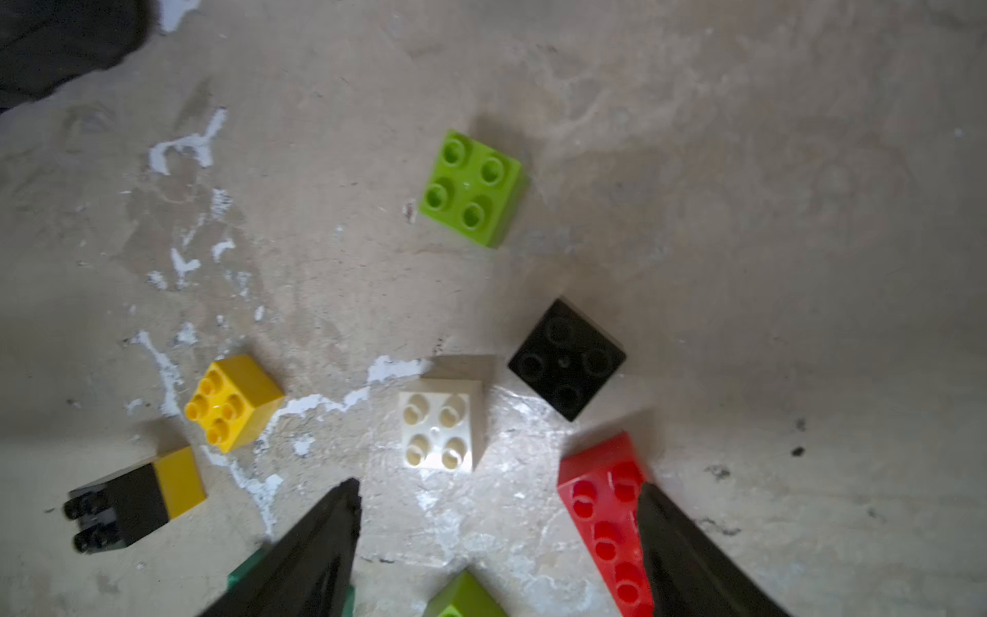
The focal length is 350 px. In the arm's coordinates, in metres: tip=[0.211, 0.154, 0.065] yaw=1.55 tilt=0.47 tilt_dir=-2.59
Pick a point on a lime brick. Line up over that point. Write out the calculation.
Lime brick: pixel (478, 181)
Where the gripper would land: (529, 420)
Gap right in the picture ≈ -0.016 m
Gap up in the picture ≈ 0.092 m
Picture right, in the arm's axes = (cos(yaw), sin(yaw)) = (cos(1.55), sin(1.55)) = (0.021, 1.000)
Picture up, in the arm's axes = (-sin(yaw), cos(yaw)) = (-1.000, 0.021)
Move = gap right * picture right + gap up * picture up = -0.016 * (0.021, 1.000) + 0.092 * (-1.000, 0.021) = (-0.092, -0.014) m
Target = tip + move = (0.211, 0.154) + (-0.092, -0.014) = (0.119, 0.140) m
Distance to move = sqrt((-0.092)^2 + (-0.014)^2) = 0.093 m
Lined up before moving (within 0.02 m)? 0.093 >= 0.02, so no
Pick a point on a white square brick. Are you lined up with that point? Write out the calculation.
White square brick: pixel (440, 405)
Where the gripper would land: (529, 420)
Gap right in the picture ≈ -0.033 m
Gap up in the picture ≈ 0.009 m
Picture right, in the arm's axes = (cos(yaw), sin(yaw)) = (cos(1.55), sin(1.55)) = (0.021, 1.000)
Picture up, in the arm's axes = (-sin(yaw), cos(yaw)) = (-1.000, 0.021)
Move = gap right * picture right + gap up * picture up = -0.033 * (0.021, 1.000) + 0.009 * (-1.000, 0.021) = (-0.010, -0.033) m
Target = tip + move = (0.211, 0.154) + (-0.010, -0.033) = (0.201, 0.121) m
Distance to move = sqrt((-0.010)^2 + (-0.033)^2) = 0.034 m
Lined up (within 0.02 m)? 0.034 >= 0.02, so no
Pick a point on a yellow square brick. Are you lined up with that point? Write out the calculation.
Yellow square brick: pixel (238, 397)
Where the gripper would land: (529, 420)
Gap right in the picture ≈ -0.139 m
Gap up in the picture ≈ 0.004 m
Picture right, in the arm's axes = (cos(yaw), sin(yaw)) = (cos(1.55), sin(1.55)) = (0.021, 1.000)
Picture up, in the arm's axes = (-sin(yaw), cos(yaw)) = (-1.000, 0.021)
Move = gap right * picture right + gap up * picture up = -0.139 * (0.021, 1.000) + 0.004 * (-1.000, 0.021) = (-0.007, -0.139) m
Target = tip + move = (0.211, 0.154) + (-0.007, -0.139) = (0.204, 0.015) m
Distance to move = sqrt((-0.007)^2 + (-0.139)^2) = 0.139 m
Lined up (within 0.02 m)? 0.139 >= 0.02, so no
